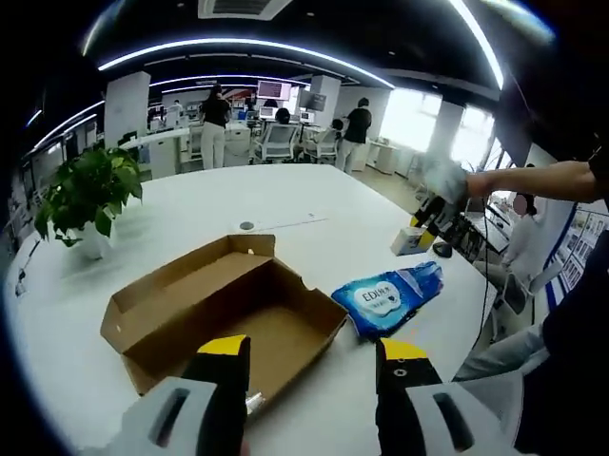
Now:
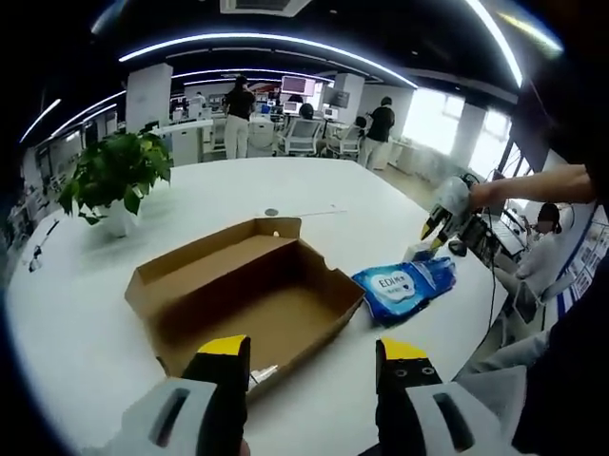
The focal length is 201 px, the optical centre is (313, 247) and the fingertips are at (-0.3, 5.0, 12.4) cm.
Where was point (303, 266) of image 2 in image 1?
[280, 286]
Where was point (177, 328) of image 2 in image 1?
[156, 358]
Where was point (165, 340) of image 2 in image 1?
[145, 372]
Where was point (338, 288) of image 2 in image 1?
[319, 308]
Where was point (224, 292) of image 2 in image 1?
[200, 318]
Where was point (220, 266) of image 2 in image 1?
[195, 291]
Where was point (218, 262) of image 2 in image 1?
[193, 286]
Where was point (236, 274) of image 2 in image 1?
[211, 299]
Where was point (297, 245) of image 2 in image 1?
[272, 264]
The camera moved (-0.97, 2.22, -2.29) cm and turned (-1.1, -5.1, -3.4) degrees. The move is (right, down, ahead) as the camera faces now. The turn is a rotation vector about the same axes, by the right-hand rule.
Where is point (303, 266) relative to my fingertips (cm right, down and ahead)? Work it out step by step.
In image 1: (280, 286)
Lens distortion: too large to triangulate
Depth: about 36.8 cm
Right of the camera = (x - centre x) * depth / focal length = (303 - 313) * 36.8 / 201 = -1.8 cm
Down from the camera = (y - centre y) * depth / focal length = (266 - 247) * 36.8 / 201 = 3.5 cm
From the fingertips = (right, down, depth) - fingertips = (-1.8, 3.5, 36.8) - (-0.3, 5.0, 12.4) = (-1.5, -1.5, 24.4) cm
Between the fingers? no
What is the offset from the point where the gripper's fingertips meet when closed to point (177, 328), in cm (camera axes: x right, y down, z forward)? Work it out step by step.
In image 1: (156, 358)
Lens distortion: too large to triangulate
Depth: about 23.6 cm
Right of the camera: about -20.8 cm
Down from the camera: about 12.3 cm
From the fingertips = (right, down, depth) - fingertips = (-20.8, 12.3, 23.6) - (-0.3, 5.0, 12.4) = (-20.5, 7.3, 11.2) cm
Between the fingers? no
